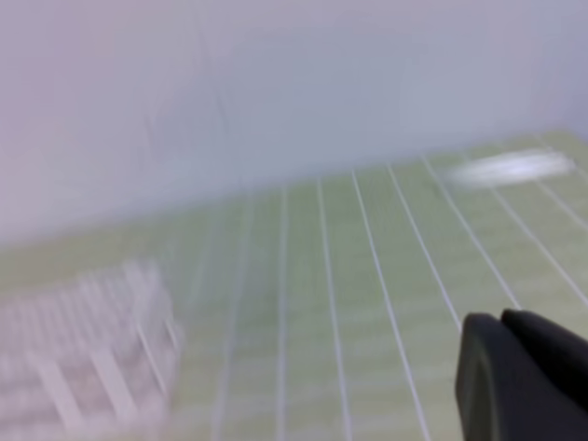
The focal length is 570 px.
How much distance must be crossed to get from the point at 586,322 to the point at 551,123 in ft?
1.39

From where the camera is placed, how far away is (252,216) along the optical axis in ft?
2.33

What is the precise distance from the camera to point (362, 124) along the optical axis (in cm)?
75.8

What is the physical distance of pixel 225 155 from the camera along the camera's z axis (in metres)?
0.78

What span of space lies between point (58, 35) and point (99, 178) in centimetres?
19.1

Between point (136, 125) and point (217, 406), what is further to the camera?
point (136, 125)

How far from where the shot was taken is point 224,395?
0.42 metres

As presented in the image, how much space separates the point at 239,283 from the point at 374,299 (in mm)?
145

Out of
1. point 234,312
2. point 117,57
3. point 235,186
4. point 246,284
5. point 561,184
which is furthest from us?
point 235,186

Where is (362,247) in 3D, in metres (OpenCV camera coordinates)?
(0.069, 0.028, 0.577)

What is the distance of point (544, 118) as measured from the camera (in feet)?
2.48

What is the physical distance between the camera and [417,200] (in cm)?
65.1

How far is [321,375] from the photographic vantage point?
415 mm

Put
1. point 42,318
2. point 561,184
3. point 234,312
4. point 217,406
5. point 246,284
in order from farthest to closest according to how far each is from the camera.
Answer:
point 561,184
point 246,284
point 234,312
point 42,318
point 217,406

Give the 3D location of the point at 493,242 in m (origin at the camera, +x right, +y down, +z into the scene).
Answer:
(0.184, 0.021, 0.531)

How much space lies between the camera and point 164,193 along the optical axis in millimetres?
807

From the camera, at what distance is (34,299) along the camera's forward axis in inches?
19.16

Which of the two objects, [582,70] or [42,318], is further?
[582,70]

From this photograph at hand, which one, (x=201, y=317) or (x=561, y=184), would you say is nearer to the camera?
(x=201, y=317)

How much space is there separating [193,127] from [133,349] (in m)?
0.42

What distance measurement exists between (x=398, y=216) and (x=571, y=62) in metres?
0.32

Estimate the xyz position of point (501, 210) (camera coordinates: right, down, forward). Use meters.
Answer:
(0.212, -0.010, 0.587)

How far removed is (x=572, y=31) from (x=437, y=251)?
376 mm
